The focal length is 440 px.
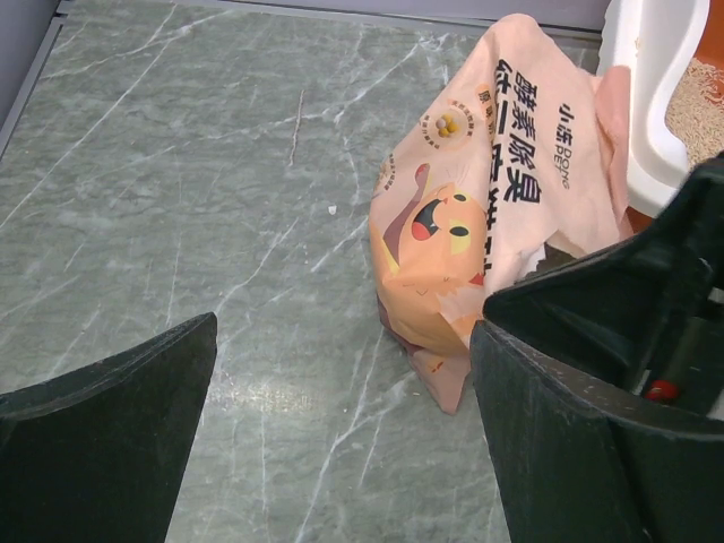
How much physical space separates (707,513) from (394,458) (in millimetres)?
321

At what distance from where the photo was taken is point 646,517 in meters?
0.061

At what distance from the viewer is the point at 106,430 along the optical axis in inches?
3.35

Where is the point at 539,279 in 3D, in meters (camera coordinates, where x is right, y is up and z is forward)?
(0.080, -0.003, 0.198)

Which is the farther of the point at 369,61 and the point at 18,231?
the point at 369,61

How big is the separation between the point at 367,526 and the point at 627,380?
0.237 m

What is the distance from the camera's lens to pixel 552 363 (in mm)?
102

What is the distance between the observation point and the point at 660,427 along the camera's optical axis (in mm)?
62

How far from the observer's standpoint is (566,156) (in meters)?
0.293

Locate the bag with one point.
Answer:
[487, 226]

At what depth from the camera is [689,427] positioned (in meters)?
0.062

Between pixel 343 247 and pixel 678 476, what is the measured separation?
37.3 cm

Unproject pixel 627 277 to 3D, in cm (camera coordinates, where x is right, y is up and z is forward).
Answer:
(10.3, -0.1, 16.9)

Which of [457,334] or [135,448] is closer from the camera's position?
[135,448]

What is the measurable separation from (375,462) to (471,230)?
0.195 metres

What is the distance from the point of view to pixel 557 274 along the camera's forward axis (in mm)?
191

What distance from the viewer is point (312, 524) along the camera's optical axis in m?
0.328
